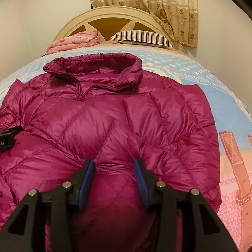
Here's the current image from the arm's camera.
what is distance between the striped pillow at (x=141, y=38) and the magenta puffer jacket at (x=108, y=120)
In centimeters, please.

123.6 centimeters.

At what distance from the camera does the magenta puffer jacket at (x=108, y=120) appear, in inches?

5.6 inches.

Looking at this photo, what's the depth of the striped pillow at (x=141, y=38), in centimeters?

96.9 centimeters.

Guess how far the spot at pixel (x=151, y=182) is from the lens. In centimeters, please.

8.0 centimeters.

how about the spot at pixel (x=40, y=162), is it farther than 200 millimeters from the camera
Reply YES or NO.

NO.

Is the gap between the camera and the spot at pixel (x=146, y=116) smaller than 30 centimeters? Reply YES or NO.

YES.

